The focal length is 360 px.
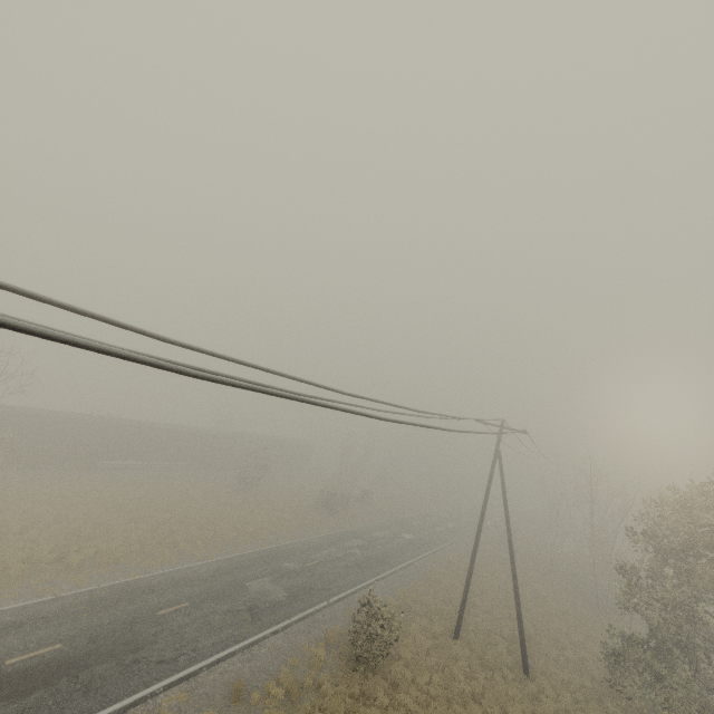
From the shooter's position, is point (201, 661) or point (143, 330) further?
point (201, 661)

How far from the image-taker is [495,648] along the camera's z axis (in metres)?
19.6

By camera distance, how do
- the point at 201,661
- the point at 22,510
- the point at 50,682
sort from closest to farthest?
the point at 50,682 < the point at 201,661 < the point at 22,510

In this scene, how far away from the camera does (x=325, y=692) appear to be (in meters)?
13.8

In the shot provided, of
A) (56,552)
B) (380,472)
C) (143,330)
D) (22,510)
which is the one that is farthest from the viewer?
(380,472)

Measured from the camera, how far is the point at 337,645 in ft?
55.4

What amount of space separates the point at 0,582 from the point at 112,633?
662cm

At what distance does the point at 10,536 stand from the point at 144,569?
24.9 ft

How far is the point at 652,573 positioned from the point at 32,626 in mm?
26469

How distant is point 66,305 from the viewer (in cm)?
374

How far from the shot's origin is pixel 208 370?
6.58 metres

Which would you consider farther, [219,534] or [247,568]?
[219,534]

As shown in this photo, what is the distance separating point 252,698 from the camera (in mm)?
12578

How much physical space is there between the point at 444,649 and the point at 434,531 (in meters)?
23.9

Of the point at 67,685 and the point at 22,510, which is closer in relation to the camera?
the point at 67,685

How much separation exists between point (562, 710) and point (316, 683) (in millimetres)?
11140

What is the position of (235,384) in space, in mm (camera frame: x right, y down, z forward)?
(-1366, 308, 4027)

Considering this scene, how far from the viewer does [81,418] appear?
107 feet

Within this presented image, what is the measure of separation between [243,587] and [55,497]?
17941 mm
